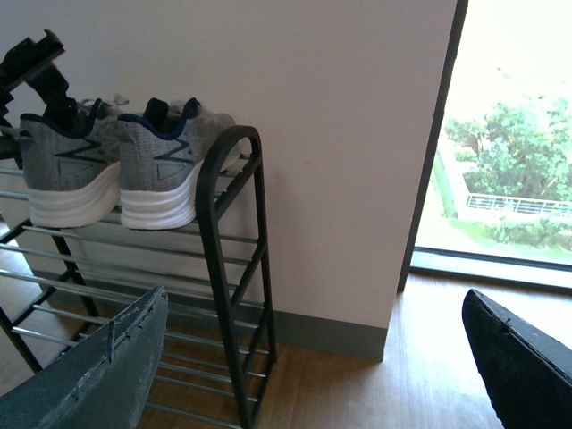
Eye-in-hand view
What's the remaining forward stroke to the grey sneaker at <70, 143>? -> Approximately 27.2 centimeters.
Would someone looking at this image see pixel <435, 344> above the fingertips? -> No.
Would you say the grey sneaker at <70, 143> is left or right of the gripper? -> Left.
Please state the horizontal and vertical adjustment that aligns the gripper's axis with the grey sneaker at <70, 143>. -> Left: 22.8 centimeters; down: 4.4 centimeters.
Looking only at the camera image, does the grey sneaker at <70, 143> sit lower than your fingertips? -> No.
